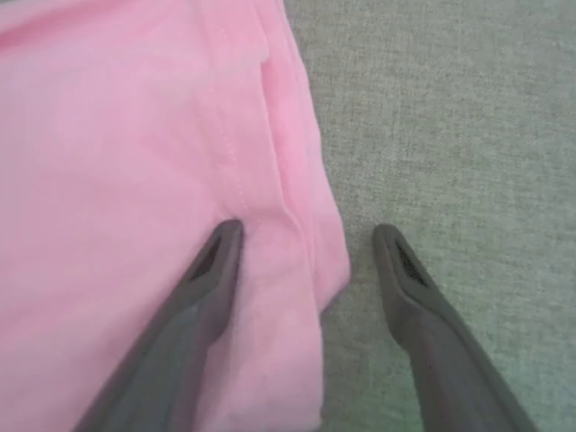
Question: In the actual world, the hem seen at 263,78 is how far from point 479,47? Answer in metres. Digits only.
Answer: 0.073

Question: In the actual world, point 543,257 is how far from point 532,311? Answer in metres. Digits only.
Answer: 0.015

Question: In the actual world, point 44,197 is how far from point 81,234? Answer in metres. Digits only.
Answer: 0.017

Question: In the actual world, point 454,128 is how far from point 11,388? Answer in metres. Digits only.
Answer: 0.138

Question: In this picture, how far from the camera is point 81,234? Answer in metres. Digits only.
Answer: 0.103

